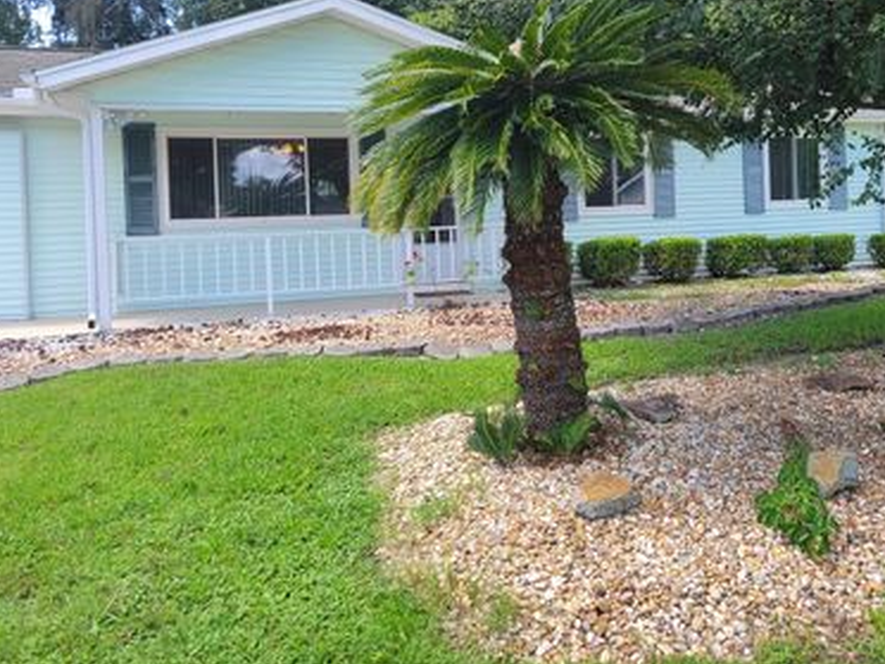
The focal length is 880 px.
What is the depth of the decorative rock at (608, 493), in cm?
369.1
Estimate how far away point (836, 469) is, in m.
3.824
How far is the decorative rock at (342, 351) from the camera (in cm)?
707.8
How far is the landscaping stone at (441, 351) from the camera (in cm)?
694.9
